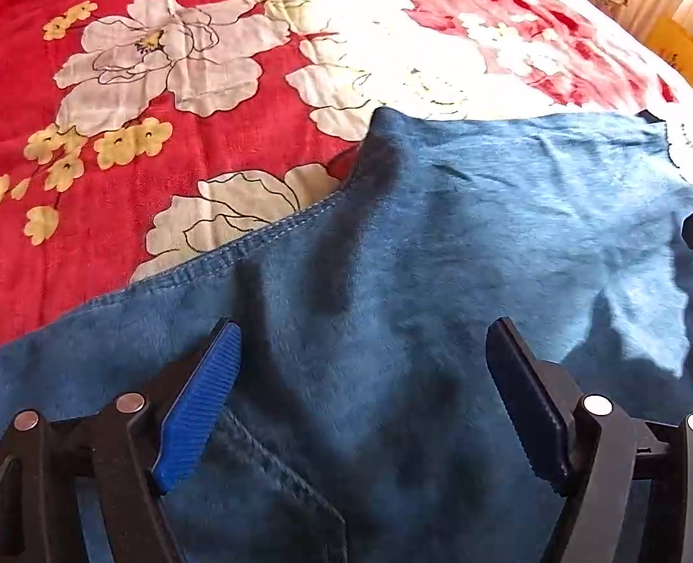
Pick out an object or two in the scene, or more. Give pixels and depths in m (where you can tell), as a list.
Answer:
- yellow box (681, 55)
- back pocket (267, 521): 0.106 m
- red floral bedspread (138, 106): 0.179 m

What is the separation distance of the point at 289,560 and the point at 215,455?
4.2cm

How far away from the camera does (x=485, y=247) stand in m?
0.155

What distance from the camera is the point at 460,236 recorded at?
0.509ft

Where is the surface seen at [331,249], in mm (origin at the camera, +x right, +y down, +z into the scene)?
(-6, -12, 145)

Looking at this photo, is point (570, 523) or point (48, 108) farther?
point (48, 108)

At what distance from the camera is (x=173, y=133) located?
174 millimetres

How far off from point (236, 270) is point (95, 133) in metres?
0.127

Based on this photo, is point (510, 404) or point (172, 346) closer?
point (510, 404)

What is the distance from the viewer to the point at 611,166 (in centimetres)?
18.7

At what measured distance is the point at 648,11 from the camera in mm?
904

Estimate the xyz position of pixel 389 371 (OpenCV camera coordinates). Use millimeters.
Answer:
(15, 31, 132)

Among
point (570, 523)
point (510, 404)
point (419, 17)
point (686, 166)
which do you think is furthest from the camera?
point (419, 17)

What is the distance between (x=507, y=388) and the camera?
3.78 inches

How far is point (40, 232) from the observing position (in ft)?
0.480

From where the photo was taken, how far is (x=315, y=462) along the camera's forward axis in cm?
11.6

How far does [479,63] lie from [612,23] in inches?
16.14

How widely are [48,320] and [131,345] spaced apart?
53 mm
